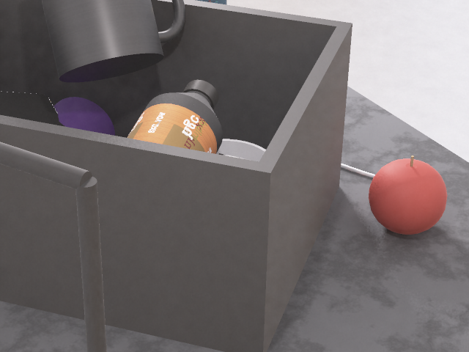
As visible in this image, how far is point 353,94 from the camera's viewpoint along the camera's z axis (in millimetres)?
1215

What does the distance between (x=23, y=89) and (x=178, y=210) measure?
0.36 metres

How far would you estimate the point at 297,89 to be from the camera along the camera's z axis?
1005mm

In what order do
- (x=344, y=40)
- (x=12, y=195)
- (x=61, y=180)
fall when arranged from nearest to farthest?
(x=61, y=180), (x=12, y=195), (x=344, y=40)

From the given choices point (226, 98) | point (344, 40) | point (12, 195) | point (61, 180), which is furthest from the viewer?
point (226, 98)

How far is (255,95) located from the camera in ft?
3.35

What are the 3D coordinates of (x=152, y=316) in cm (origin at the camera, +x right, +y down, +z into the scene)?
(-6.4, 10.9, 86.0)

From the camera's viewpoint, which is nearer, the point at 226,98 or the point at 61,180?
the point at 61,180

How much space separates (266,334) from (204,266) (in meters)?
0.08

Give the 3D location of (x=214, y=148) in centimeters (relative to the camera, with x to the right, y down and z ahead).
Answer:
(-1.6, -2.2, 88.4)

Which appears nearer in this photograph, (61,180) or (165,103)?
(61,180)

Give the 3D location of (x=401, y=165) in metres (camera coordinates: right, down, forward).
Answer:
(0.147, -0.009, 0.972)

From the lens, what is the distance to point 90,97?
1080mm

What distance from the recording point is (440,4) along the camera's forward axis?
3436 millimetres

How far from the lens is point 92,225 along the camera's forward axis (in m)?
0.44

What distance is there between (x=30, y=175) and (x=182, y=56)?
251 millimetres

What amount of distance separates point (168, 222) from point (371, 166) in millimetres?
339

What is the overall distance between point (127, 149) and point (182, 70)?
261 mm

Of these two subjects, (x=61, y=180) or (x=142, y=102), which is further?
(x=142, y=102)

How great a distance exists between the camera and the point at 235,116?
1.04 m

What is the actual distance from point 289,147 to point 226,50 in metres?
0.23

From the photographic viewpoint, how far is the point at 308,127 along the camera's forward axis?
860 mm

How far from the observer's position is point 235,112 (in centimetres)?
103.7
